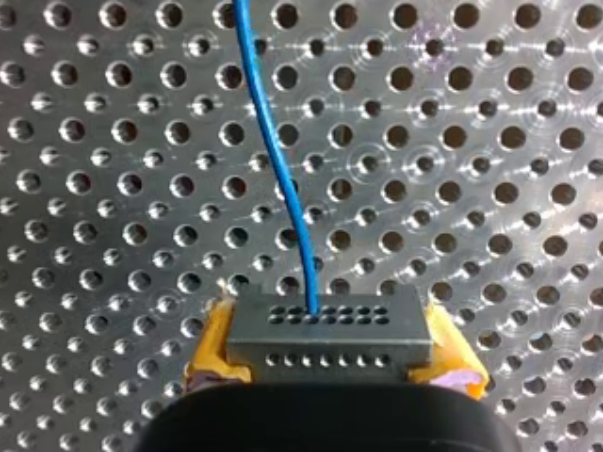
Estimate the true distance between the surface at (492, 161) and the surface at (428, 413). 145 millimetres
For this image, determine the depth of the surface at (198, 78). 206 millimetres
Distance, the surface at (230, 100) to the surface at (360, 44)? 50 millimetres
From the camera's viewpoint, is the surface at (428, 413) closer in than the surface at (189, 108)? yes
Give an estimate of the distance between the surface at (236, 112) and the surface at (198, 78). 17 millimetres
